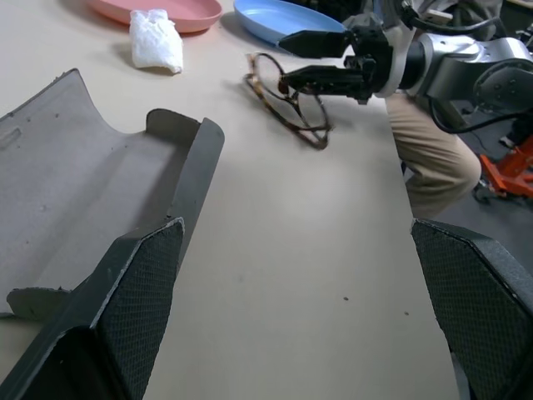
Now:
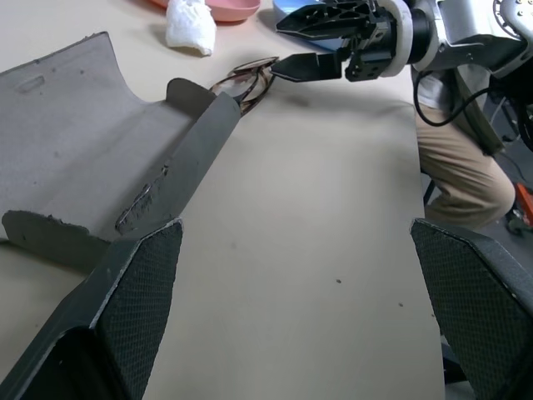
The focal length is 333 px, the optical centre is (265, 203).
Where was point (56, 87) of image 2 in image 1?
[33, 136]
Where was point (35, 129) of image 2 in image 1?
[17, 185]
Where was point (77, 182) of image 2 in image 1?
[73, 236]
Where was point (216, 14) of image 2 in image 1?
[180, 27]
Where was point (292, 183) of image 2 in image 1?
[286, 202]
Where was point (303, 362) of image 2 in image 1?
[329, 389]
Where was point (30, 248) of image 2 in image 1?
[38, 319]
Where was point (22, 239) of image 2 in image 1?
[29, 313]
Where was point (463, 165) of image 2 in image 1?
[431, 145]
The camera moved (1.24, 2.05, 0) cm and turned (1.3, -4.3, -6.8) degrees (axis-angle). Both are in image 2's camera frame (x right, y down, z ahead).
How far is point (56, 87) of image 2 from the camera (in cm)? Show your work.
Match in image 1: (33, 136)
Lens distortion: small
Corrected for the turn = (33, 136) rotated by (-1.3, 4.3, 6.8) degrees = (78, 123)
Disparity in y = 123 − 87 = 36 px
Pixels from centre = 123 − 203 = -80 px
Depth = (focal length × move down − pixels from centre × move ahead) / disparity = (333 × 2.05 − (-80) × 0) / 36 = (682.65 − 0) / 36 = 682.65 / 36 = 19.0 cm
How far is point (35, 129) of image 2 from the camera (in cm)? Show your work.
Match in image 1: (17, 185)
Lens distortion: small
Corrected for the turn = (17, 185) rotated by (-1.3, 4.3, 6.8) degrees = (57, 167)
Disparity in y = 167 − 129 = 38 px
Pixels from centre = 167 − 203 = -36 px
Depth = (focal length × move down − pixels from centre × move ahead) / disparity = (333 × 2.05 − (-36) × 0) / 38 = (682.65 − 0) / 38 = 682.65 / 38 = 18.0 cm
